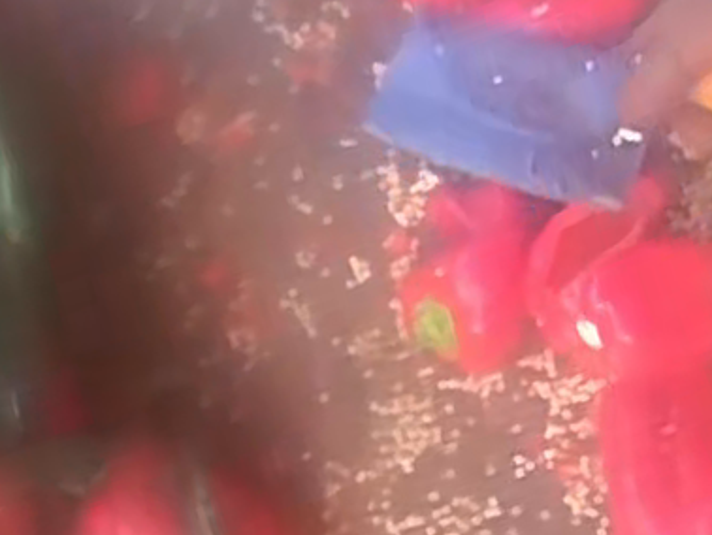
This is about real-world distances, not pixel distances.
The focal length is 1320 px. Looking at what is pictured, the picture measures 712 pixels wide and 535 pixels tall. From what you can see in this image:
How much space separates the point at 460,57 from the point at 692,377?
203mm

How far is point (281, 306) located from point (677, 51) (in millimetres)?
236

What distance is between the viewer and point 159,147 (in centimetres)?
70.3

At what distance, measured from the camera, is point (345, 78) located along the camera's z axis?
0.722 metres

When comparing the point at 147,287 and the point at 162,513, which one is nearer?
the point at 162,513

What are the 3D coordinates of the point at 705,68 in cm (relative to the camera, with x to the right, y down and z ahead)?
(16.3, -9.3, 61.0)

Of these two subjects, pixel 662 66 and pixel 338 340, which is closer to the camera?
pixel 662 66

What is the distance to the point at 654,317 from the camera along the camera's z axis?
0.619m

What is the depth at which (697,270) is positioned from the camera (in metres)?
0.643

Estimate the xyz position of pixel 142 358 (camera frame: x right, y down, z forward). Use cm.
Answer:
(-10.9, 4.7, 67.7)

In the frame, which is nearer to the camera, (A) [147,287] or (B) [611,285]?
(B) [611,285]

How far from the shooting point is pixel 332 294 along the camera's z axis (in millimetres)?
688

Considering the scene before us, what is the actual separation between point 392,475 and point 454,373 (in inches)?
2.37

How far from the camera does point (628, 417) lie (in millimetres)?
628

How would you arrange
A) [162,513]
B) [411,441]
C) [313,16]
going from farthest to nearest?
[313,16], [411,441], [162,513]

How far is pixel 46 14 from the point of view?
2.384ft

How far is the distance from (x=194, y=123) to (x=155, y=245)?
0.071 metres

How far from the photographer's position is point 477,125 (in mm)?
676

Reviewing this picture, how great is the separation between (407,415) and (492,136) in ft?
0.486

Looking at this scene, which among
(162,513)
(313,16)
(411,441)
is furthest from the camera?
(313,16)

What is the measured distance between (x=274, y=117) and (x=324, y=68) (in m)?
0.040

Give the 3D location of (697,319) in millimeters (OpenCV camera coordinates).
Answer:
(168, 25, 640)

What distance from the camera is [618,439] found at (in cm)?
62.4
